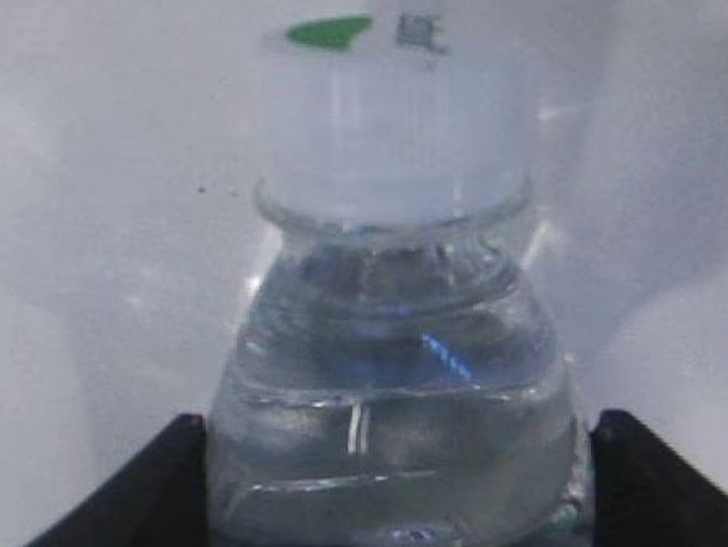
<question>How far does the surface at (598, 260) lie from the point of view of this shot? Reply in plain English.</question>
<answer>Looks like 4.9 in.</answer>
<question>What distance is the surface at (614, 121) from the camera at? Reply in plain English.</question>
<answer>4.5 in.</answer>
<question>what depth is the surface at (559, 120) at
Reply in plain English.</question>
<answer>Somewhere near 4.5 in.</answer>
<question>distance from the surface at (614, 121) to the surface at (598, 260)? Reply in plain English.</question>
<answer>roughly 0.9 in</answer>
